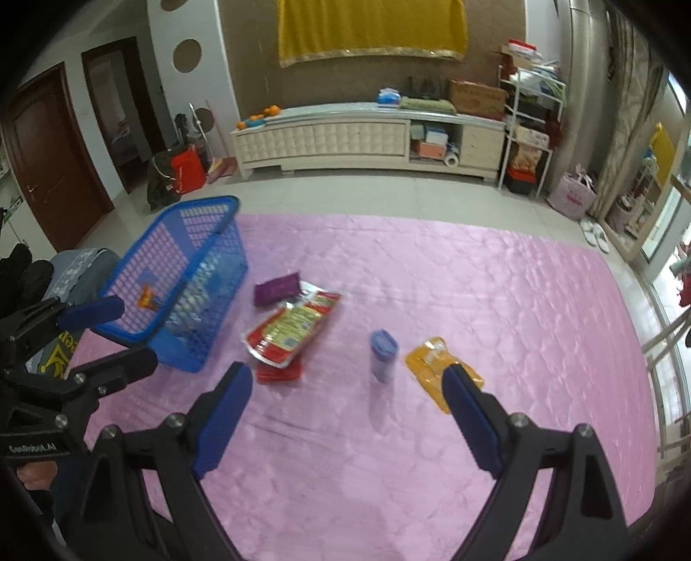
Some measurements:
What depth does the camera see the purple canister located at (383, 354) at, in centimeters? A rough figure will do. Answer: 23
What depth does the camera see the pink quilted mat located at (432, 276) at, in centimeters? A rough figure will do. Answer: 38
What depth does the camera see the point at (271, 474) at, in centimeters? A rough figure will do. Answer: 22
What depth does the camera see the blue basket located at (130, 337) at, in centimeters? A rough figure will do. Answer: 20
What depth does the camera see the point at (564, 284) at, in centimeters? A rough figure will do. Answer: 34
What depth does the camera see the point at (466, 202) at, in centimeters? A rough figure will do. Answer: 124
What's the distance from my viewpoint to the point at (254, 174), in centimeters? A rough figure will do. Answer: 165
